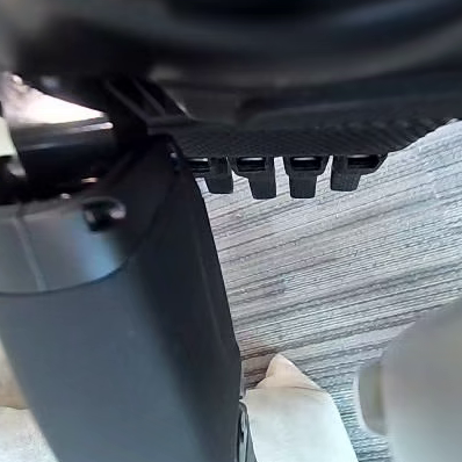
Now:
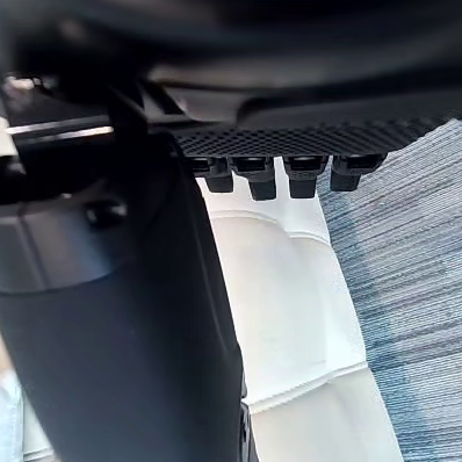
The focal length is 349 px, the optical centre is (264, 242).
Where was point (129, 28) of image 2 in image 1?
on the gripper
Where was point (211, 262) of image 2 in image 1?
on the gripper
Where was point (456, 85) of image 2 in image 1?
on the gripper
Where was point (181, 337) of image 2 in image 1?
on the gripper
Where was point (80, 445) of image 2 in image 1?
on the gripper
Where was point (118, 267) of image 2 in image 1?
on the gripper
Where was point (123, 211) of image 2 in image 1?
on the gripper
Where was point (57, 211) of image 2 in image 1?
on the gripper
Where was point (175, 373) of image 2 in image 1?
on the gripper
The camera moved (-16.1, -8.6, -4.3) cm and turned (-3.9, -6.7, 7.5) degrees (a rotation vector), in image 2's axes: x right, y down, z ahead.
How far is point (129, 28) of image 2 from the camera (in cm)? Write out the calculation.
Same point in image 1: it moves with the camera, so can't triangulate
Estimated depth ≈ 4.1 cm
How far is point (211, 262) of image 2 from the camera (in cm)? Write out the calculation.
Same point in image 1: it moves with the camera, so can't triangulate
Estimated depth ≈ 6.9 cm
